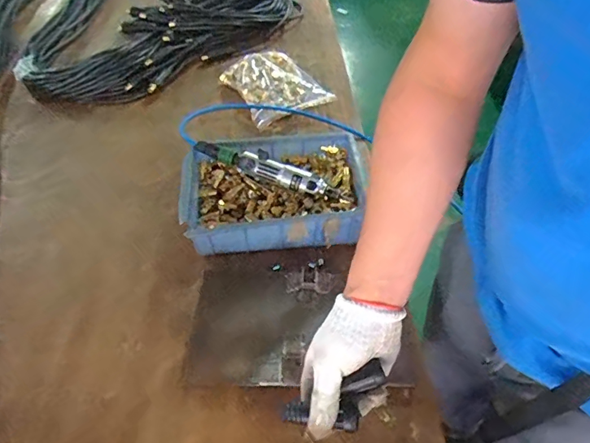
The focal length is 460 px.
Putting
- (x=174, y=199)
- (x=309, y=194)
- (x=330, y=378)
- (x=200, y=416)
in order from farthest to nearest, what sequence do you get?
1. (x=174, y=199)
2. (x=309, y=194)
3. (x=200, y=416)
4. (x=330, y=378)

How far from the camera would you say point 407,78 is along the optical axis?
41.7 centimetres

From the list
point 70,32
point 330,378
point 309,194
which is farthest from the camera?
point 70,32

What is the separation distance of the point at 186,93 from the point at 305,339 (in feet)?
2.312

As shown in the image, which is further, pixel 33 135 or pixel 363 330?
pixel 33 135

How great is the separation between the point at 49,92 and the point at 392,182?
0.915 meters

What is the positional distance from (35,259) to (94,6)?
94.1cm

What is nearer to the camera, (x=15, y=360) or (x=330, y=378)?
(x=330, y=378)

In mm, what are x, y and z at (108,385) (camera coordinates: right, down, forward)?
(-242, 213, 592)

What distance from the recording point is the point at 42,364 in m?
0.618

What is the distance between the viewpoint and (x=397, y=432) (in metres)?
0.555

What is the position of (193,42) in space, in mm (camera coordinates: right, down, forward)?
(-258, -456, 1161)

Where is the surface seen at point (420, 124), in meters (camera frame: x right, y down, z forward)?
(0.115, -0.088, 0.415)

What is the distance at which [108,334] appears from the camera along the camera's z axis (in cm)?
64.0

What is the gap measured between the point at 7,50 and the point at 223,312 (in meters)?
0.988

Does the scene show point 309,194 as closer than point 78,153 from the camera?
Yes

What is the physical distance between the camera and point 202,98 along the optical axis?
1086 millimetres

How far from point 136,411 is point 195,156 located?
1.363 feet

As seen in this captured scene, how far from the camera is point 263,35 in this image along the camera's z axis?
1.248m

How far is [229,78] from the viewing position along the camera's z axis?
105.1cm

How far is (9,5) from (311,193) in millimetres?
1091

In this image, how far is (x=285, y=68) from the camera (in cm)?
103.3

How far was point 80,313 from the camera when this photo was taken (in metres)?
0.661
